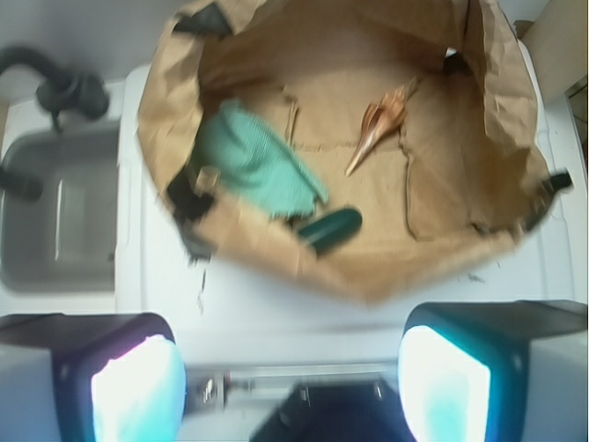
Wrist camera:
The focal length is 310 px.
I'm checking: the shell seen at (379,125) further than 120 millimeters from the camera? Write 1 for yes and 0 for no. 1
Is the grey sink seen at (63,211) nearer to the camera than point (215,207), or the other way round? Point (215,207)
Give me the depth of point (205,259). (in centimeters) About 28.1 centimeters
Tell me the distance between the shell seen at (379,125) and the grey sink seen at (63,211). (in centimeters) About 33.4 centimeters
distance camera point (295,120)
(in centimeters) About 28.2 centimeters
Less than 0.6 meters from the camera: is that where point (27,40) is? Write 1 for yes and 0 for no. 1
